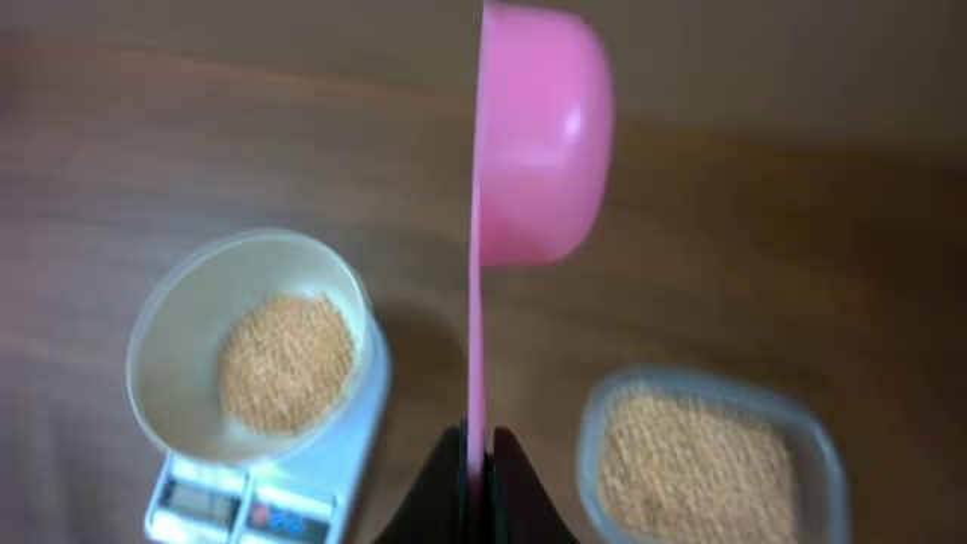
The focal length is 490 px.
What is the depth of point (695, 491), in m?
0.333
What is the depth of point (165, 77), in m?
0.593
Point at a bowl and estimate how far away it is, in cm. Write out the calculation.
Pixel: (253, 265)
Opposite edges: (249, 231), (249, 463)
Apparent size = 463 - 231 = 232 px
Actual size ≈ 16.6 cm
Depth = focal length × actual size / apparent size = 490 × 16.6 / 232 = 35.1 cm
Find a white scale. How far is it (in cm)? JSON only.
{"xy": [274, 503], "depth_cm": 36.9}
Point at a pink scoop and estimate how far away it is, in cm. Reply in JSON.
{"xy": [546, 100], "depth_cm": 11.2}
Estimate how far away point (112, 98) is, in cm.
58.4
